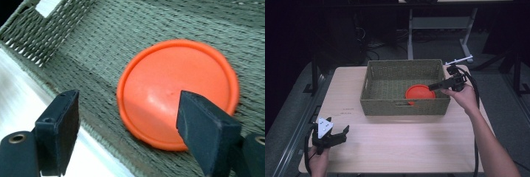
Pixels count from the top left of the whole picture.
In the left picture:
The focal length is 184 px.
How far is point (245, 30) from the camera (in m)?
0.244
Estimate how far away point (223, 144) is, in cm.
6.8
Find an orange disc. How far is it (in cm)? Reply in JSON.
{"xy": [168, 84], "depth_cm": 24.7}
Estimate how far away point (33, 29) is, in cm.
34.3
